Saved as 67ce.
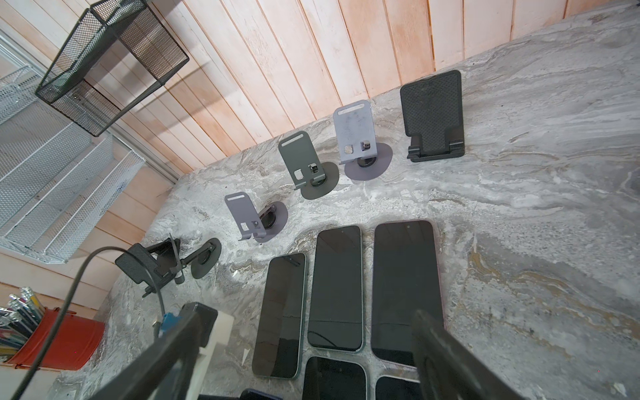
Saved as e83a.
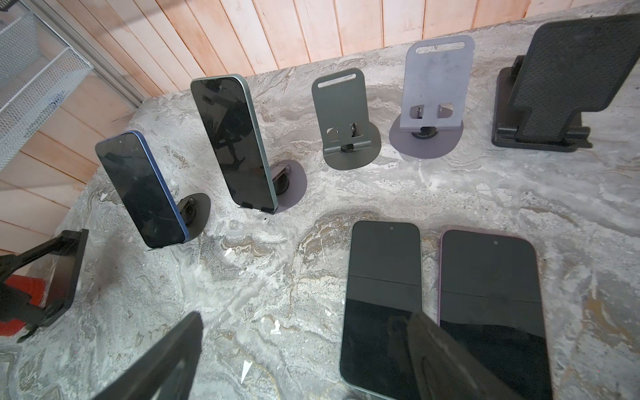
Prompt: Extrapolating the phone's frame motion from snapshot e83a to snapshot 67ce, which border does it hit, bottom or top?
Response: Bottom

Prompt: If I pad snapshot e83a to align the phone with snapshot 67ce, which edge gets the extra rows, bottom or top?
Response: Top

